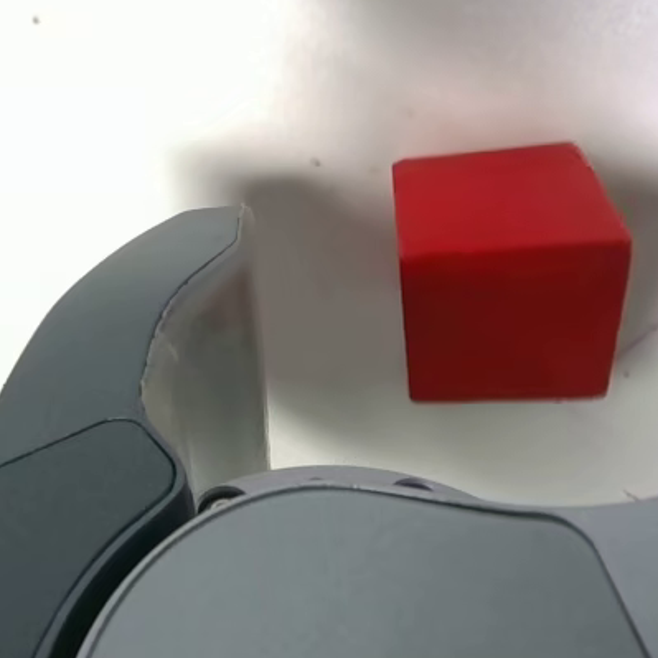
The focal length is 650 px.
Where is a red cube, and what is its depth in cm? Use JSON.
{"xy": [512, 238], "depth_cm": 11.7}
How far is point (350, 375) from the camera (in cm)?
19.3
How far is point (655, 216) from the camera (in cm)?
14.8
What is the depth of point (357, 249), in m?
0.166
